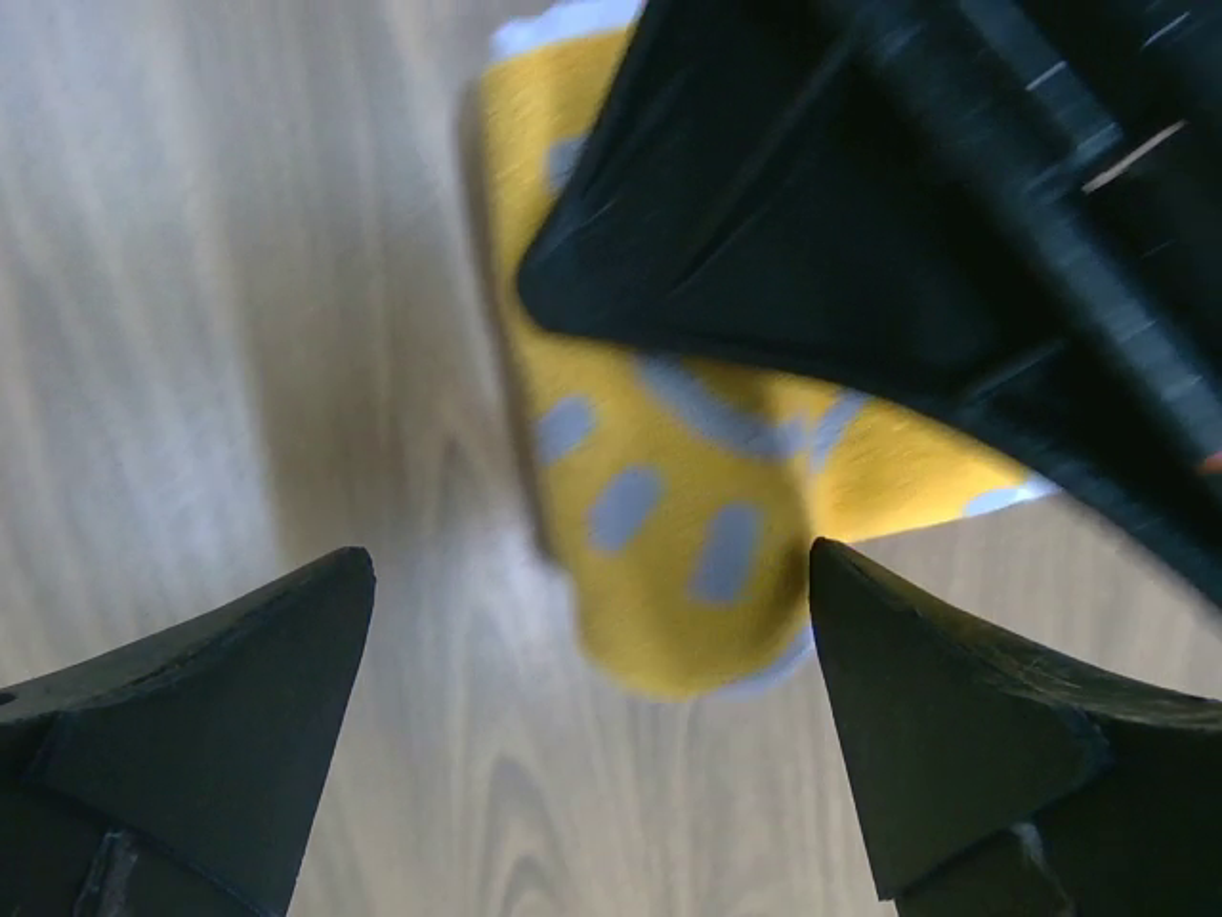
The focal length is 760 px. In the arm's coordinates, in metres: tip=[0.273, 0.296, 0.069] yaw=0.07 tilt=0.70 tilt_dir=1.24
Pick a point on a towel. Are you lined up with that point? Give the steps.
Towel: at (669, 507)
Where the gripper would land, going straight down: (577, 548)
Error right in the image ≈ 0.018 m
Error up in the image ≈ 0.009 m
Image right, in the arm's axes = (cos(yaw), sin(yaw)) = (cos(0.07), sin(0.07)) = (0.998, 0.070)
Image up, in the arm's axes = (-sin(yaw), cos(yaw)) = (-0.070, 0.998)
Move = error right · image right + error up · image up = 0.018 · (0.998, 0.070) + 0.009 · (-0.070, 0.998) = (0.017, 0.010) m
Target = tip + move = (0.273, 0.296) + (0.017, 0.010) = (0.290, 0.306) m
Length of the move = √(0.017² + 0.010²) = 0.01972 m
Lined up (within 0.02 m)? 0.01972 < 0.02, so yes
